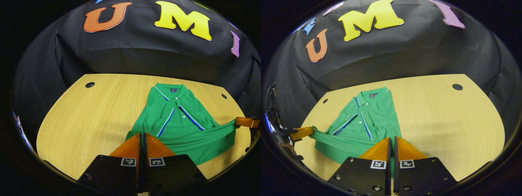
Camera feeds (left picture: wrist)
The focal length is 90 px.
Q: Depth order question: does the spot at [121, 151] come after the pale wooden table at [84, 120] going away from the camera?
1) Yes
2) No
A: 2
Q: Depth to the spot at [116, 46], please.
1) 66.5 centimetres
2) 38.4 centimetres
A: 2
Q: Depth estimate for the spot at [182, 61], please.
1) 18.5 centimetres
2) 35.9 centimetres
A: 2
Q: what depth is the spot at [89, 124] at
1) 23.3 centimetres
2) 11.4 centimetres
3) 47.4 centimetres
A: 1
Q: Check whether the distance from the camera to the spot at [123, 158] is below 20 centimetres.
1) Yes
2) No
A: 1
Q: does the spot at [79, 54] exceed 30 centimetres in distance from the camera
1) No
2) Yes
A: 2
